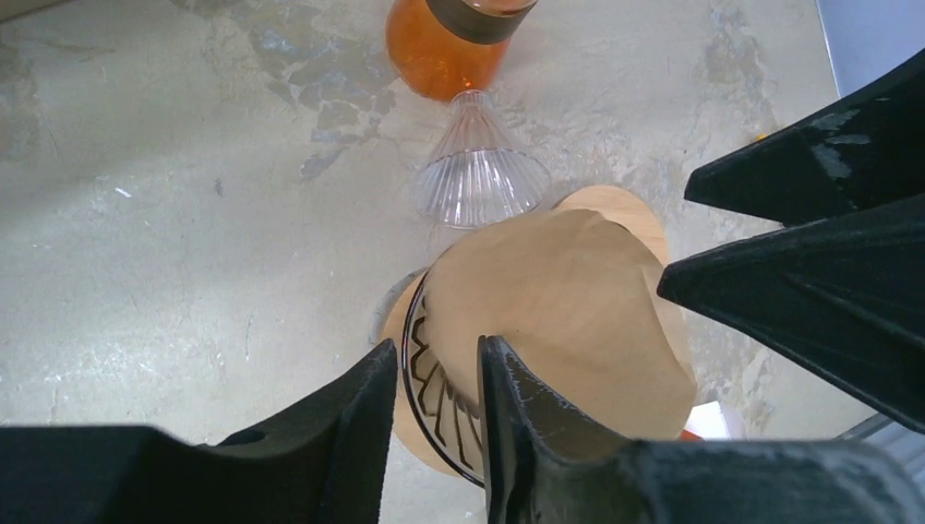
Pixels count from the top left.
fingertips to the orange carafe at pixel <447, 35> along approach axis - 21.8 cm
